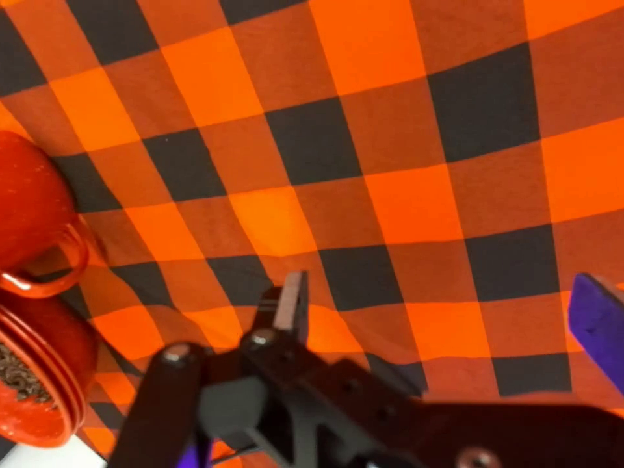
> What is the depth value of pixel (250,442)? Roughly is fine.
39 cm.
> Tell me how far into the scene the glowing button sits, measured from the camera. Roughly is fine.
No glowing button in this image.
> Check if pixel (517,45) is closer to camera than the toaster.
Toaster not visible.
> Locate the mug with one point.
(3,195)
